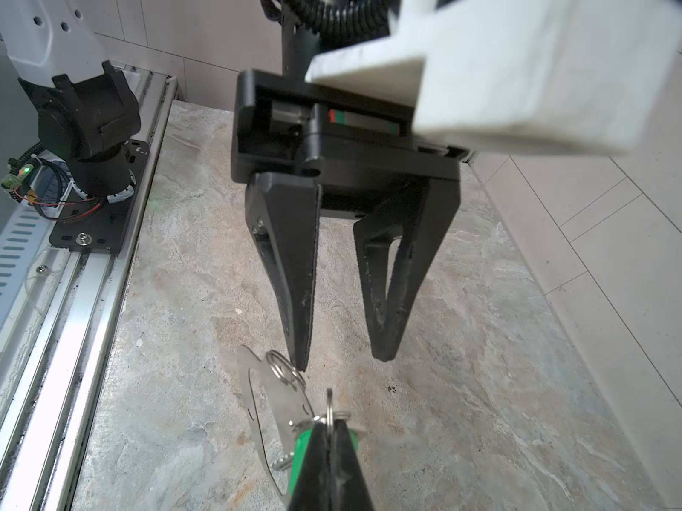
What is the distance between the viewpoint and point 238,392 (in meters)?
0.30

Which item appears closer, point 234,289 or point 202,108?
point 234,289

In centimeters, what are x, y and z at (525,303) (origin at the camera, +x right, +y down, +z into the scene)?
(34.4, 8.7, 56.0)

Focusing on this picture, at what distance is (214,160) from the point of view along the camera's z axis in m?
0.49

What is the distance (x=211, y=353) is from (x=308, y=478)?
0.30 metres

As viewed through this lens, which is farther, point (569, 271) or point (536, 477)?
point (569, 271)

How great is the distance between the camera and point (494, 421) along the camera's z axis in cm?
39.5

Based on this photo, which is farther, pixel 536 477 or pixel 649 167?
pixel 649 167

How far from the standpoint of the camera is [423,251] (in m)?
0.12

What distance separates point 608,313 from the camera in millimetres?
523

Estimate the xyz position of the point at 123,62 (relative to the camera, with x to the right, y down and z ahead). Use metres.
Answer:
(-0.420, -0.346, 0.549)

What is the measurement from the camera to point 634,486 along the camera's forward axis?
417 millimetres

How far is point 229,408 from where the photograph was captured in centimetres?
29.2

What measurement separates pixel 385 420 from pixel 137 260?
36.3cm

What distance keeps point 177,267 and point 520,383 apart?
0.53m

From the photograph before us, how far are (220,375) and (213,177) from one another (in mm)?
303

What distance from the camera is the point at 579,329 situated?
21.95 inches
